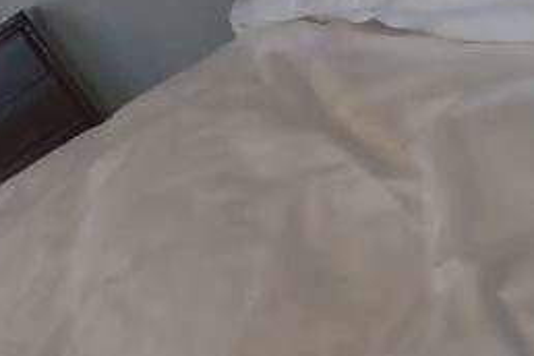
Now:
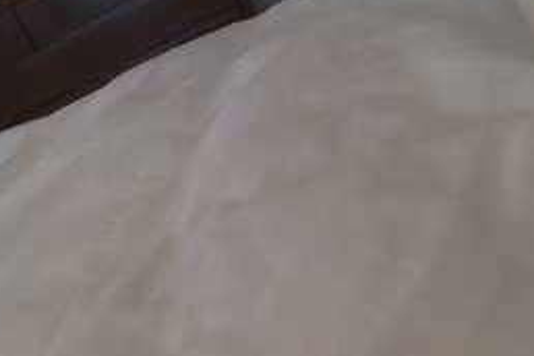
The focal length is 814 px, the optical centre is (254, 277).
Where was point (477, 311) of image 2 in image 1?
[298, 310]
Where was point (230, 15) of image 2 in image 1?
[78, 125]
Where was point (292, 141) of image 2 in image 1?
[152, 222]
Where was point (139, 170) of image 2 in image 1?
[27, 271]
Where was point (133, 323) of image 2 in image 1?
out of view
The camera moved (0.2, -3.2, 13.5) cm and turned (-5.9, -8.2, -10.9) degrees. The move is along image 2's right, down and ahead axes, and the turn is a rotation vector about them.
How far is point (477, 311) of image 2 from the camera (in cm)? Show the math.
In image 1: (298, 310)
Lens distortion: small
With the camera's turn undone = (298, 310) rotated by (5.9, 8.2, 10.9) degrees = (417, 245)
Parallax in y = 245 - 311 = -66 px
Pixels from centre = 245 - 277 = -32 px
Depth = (focal length · move down - pixels from centre · move ahead) / parallax = (814 · (-3.2) - (-32) · 13.5) / (-66) = (-2604.8 - (-432)) / (-66) = -2172.8 / (-66) = 32.9 cm
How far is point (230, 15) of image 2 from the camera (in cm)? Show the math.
In image 1: (78, 125)
Lens distortion: small
With the camera's turn undone = (78, 125) rotated by (5.9, 8.2, 10.9) degrees = (233, 20)
Parallax in y = 20 - 15 = 5 px, too small to triangulate
Depth ≈ 280.3 cm
